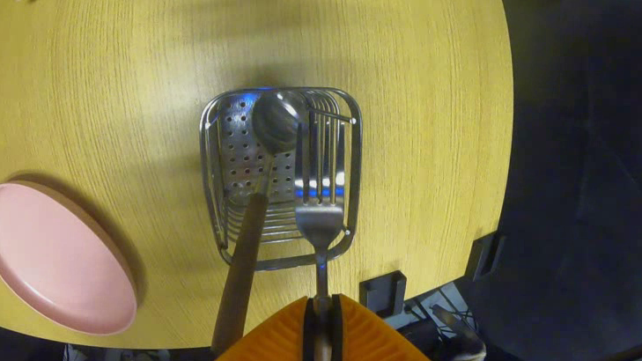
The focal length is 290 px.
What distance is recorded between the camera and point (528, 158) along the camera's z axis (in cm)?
64.1

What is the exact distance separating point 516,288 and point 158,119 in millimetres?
1233

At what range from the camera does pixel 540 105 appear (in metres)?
0.532

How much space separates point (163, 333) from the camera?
0.266 m

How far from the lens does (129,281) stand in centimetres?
20.0

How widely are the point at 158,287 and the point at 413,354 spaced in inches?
10.49

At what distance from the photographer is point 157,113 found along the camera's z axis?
0.197 metres

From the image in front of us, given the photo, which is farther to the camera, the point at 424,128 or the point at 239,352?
the point at 424,128

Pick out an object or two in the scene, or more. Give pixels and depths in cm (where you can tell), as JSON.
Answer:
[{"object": "spoon", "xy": [263, 186]}, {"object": "fork", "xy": [321, 225], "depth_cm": 15.3}, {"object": "pink plate", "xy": [56, 255]}, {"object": "wire cutlery holder", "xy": [216, 149]}, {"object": "wooden table", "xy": [152, 35], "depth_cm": 17.3}]

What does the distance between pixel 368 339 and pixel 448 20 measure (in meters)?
0.328

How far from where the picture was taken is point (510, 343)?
912 mm

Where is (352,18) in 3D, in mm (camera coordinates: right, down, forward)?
(27, -166, 217)

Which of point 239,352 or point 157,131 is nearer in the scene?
point 239,352

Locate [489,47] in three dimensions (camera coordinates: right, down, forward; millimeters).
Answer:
(199, -185, 268)

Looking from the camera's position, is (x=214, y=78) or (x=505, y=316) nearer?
(x=214, y=78)

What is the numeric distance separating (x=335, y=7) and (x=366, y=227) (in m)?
0.250

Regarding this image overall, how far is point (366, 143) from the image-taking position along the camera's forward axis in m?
0.263

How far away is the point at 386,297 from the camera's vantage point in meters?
0.337
